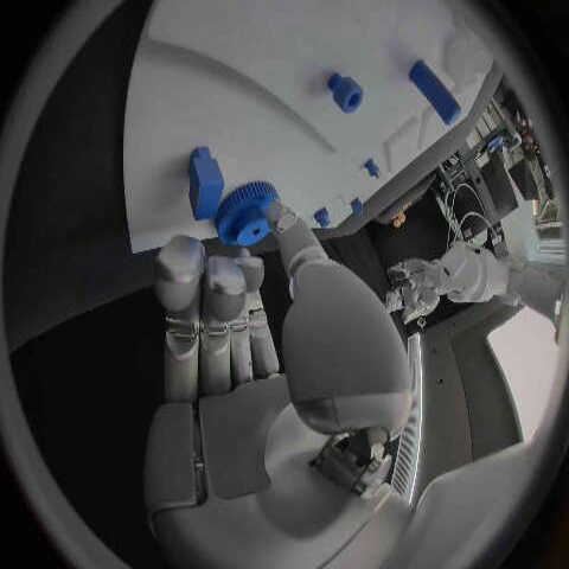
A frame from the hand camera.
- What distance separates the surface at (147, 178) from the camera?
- 6.1 cm
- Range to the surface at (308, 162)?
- 12.2 cm
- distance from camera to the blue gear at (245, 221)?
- 11.7 cm
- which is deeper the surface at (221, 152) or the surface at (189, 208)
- the surface at (189, 208)
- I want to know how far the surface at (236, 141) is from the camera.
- 7.5 cm
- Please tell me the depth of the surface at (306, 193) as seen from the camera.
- 16.6 cm
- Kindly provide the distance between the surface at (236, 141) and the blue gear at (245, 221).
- 4.9 cm
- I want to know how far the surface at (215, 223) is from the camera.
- 12.6 cm
